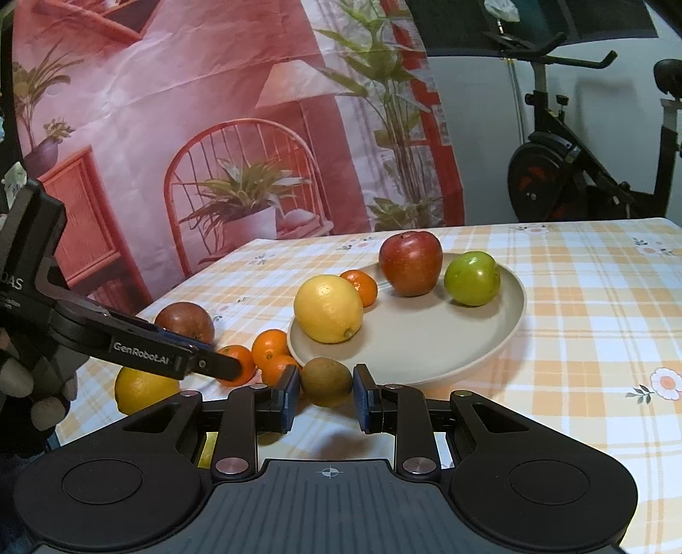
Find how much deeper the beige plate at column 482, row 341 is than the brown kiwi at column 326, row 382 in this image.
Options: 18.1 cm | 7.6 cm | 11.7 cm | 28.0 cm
7.6 cm
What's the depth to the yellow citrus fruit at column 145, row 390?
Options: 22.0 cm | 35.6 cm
22.0 cm
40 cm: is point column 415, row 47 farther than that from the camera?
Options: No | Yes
Yes
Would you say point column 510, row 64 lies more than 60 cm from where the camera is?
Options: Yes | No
Yes
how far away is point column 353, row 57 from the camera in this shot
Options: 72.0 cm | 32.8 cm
72.0 cm
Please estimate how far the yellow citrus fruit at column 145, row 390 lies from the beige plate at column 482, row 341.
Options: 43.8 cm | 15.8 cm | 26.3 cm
26.3 cm
